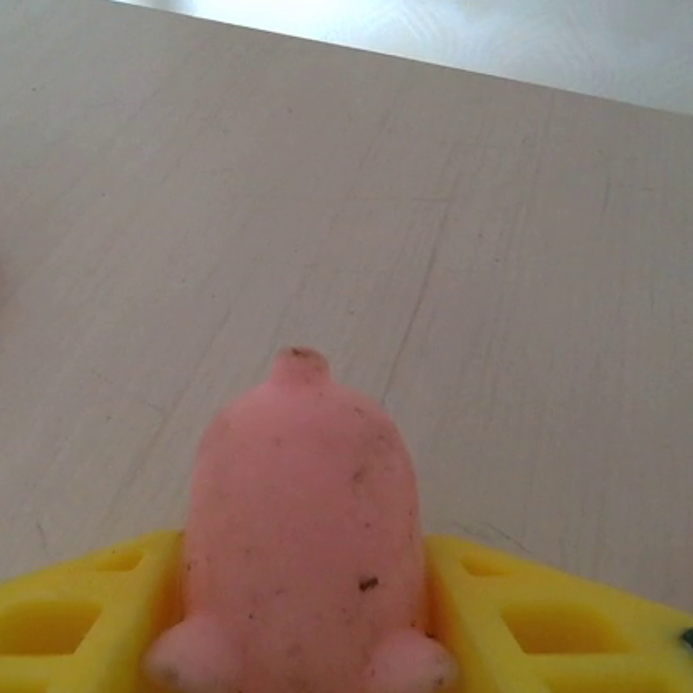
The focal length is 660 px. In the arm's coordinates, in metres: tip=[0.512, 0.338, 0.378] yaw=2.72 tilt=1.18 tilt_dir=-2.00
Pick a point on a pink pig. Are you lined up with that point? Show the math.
Pink pig: pixel (299, 492)
Where the gripper would land if lowered straight down: (302, 565)
Error right in the picture ≈ -0.001 m
Error up in the picture ≈ -0.003 m
Picture right, in the arm's axes = (cos(yaw), sin(yaw)) = (cos(2.72), sin(2.72)) = (-0.912, 0.409)
Picture up, in the arm's axes = (-sin(yaw), cos(yaw)) = (-0.409, -0.912)
Move = error right × picture right + error up × picture up = -0.001 × (-0.912, 0.409) + (-0.003) × (-0.409, -0.912) = (0.002, 0.002) m
Target = tip + move = (0.512, 0.338) + (0.002, 0.002) = (0.514, 0.340) m
Distance to move = √(0.002² + 0.002²) = 0.003 m
Lined up (within 0.02 m)? 0.003 < 0.02, so yes
